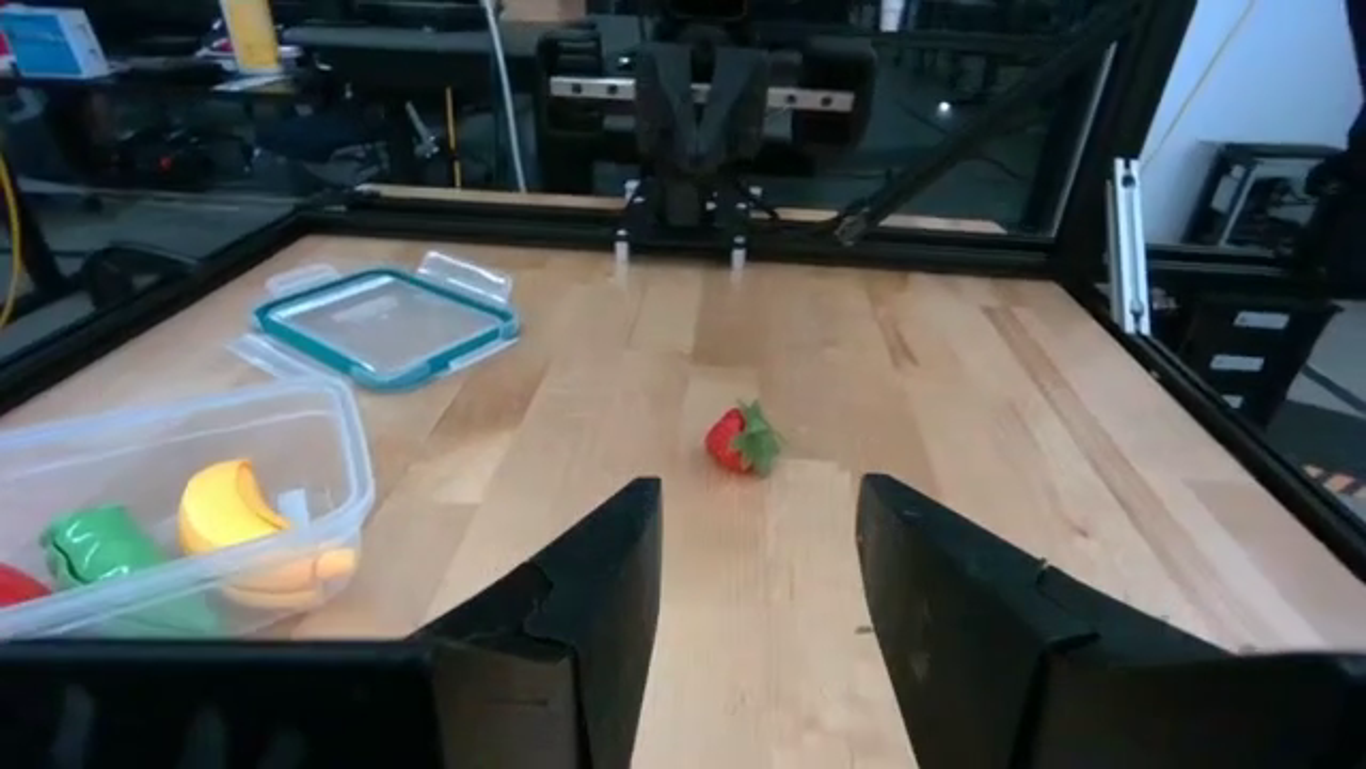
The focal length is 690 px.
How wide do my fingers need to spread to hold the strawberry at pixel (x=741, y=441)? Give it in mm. about 37 mm
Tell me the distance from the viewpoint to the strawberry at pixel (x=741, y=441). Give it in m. about 0.360 m
